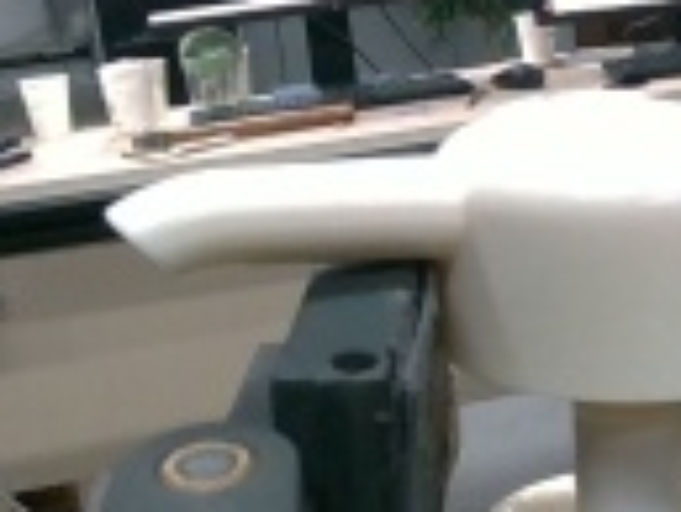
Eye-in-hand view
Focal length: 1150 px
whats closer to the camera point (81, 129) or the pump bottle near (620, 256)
It's the pump bottle near (620, 256).

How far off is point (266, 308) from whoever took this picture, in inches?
63.6 inches or so.

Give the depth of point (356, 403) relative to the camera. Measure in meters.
It's 0.078 meters away.

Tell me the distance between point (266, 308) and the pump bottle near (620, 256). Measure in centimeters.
About 153.9 centimeters apart.

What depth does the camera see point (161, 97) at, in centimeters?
It's about 176.9 centimeters away.

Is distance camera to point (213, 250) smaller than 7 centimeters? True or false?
False

